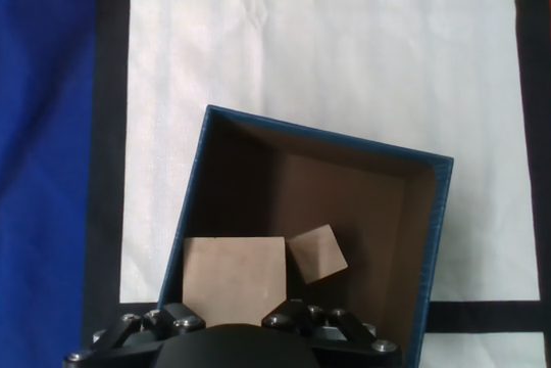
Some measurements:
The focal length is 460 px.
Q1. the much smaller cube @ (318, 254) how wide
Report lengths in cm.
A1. approx. 3.0 centimetres

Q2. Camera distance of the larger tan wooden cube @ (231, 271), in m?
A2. approx. 0.265 metres

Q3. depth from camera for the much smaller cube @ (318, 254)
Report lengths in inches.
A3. approx. 11.7 inches

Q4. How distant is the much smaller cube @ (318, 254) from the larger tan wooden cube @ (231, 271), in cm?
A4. approx. 6.5 centimetres

